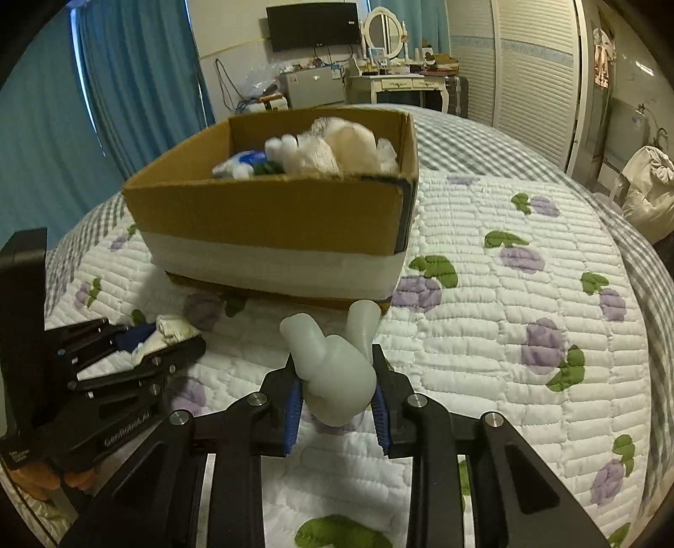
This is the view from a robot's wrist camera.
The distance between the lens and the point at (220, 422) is 7 centimeters.
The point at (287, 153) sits 17 centimeters from the camera.
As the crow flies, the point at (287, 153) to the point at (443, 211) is 18 centimeters.
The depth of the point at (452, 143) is 36 centimeters.
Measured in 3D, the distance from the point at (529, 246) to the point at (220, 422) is 28 centimeters.
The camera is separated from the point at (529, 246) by 21 centimeters.
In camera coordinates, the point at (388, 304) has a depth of 19 centimeters.
